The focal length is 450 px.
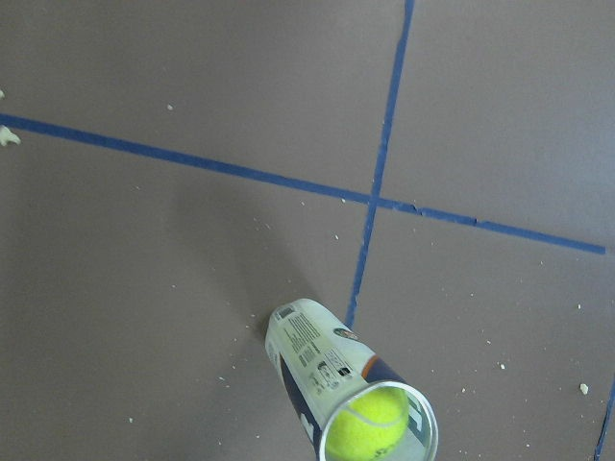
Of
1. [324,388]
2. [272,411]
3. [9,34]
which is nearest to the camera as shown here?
[324,388]

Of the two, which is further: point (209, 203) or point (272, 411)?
point (272, 411)

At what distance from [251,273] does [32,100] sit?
0.246m

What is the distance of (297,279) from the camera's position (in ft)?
1.510

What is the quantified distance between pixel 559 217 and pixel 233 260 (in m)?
0.388

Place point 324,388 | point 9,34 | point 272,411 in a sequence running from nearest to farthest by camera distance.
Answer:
point 324,388 → point 9,34 → point 272,411

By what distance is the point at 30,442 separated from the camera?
0.414 metres

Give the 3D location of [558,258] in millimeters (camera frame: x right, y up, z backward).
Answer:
(304, -32, -540)

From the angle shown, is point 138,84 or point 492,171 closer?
point 138,84

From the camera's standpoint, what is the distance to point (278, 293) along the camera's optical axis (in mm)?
457

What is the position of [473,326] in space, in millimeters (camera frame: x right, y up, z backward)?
(194, -110, -521)

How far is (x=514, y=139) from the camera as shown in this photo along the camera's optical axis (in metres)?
0.504

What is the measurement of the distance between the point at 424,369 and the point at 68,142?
0.434 m

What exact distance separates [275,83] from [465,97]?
208 millimetres

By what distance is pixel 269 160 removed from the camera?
438mm

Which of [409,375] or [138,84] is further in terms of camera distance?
[409,375]

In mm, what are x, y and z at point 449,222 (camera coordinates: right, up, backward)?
(158, 11, -496)

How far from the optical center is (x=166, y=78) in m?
0.405

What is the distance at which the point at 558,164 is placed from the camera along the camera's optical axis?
52.3 cm

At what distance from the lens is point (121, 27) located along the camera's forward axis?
0.391m

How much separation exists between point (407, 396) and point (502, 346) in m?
0.297

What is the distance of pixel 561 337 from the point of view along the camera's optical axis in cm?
55.6

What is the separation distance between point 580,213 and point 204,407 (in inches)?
19.20
